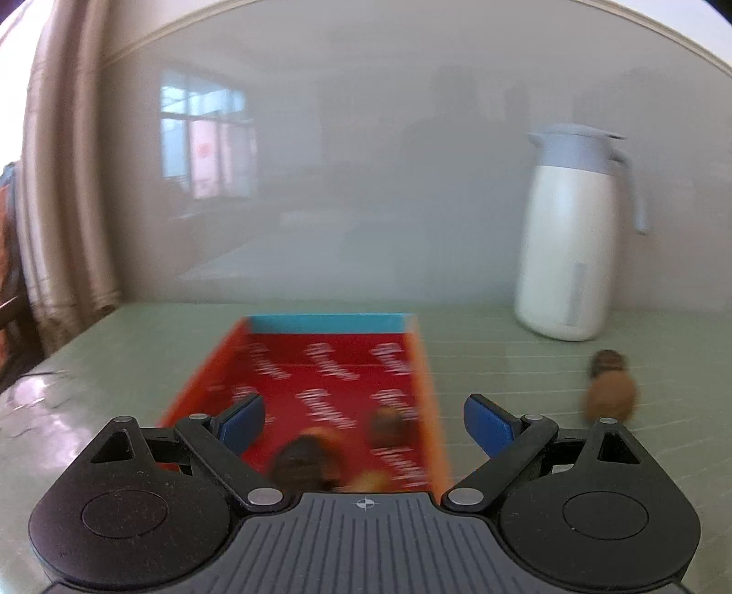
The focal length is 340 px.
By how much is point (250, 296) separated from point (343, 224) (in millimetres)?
202

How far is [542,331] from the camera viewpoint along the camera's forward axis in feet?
1.266

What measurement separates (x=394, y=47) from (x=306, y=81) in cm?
13.7

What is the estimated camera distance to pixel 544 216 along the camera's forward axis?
1.147 feet

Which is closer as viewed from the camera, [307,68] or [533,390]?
[533,390]

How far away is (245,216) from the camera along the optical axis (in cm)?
50.3

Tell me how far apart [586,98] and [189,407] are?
61.8cm

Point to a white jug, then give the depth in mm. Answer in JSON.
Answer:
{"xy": [574, 247], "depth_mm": 332}

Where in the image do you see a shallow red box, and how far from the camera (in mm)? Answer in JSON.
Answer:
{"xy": [320, 366], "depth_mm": 345}

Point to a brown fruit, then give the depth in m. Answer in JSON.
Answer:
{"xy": [611, 398], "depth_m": 0.220}

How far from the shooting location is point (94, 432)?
0.759 ft

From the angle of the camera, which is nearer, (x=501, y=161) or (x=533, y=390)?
(x=533, y=390)

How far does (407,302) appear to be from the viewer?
0.514 m

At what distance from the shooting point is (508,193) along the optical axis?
433 millimetres

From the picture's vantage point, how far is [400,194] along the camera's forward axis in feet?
1.508

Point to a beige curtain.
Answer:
(64, 183)

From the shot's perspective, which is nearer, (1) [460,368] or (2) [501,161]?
(1) [460,368]

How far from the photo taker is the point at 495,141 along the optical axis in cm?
40.8

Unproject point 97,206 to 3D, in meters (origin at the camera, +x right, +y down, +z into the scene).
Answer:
(-0.514, -0.210, 0.481)

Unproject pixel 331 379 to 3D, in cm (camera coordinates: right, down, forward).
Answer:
(-3.3, 6.2, 32.7)

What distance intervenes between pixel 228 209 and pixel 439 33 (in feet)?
1.402
